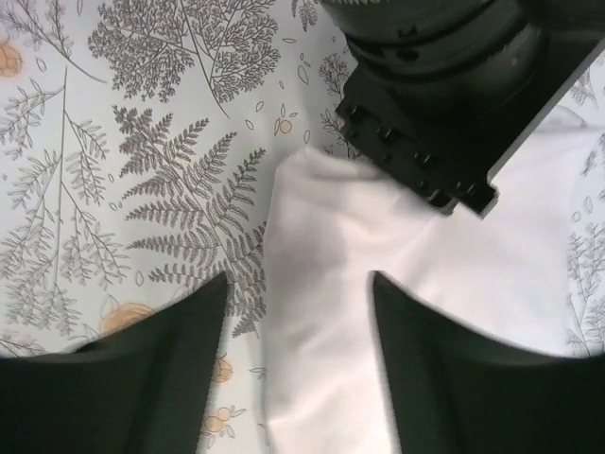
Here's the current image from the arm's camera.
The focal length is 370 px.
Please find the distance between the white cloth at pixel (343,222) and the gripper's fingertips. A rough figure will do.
The white cloth at pixel (343,222) is 8 centimeters away.
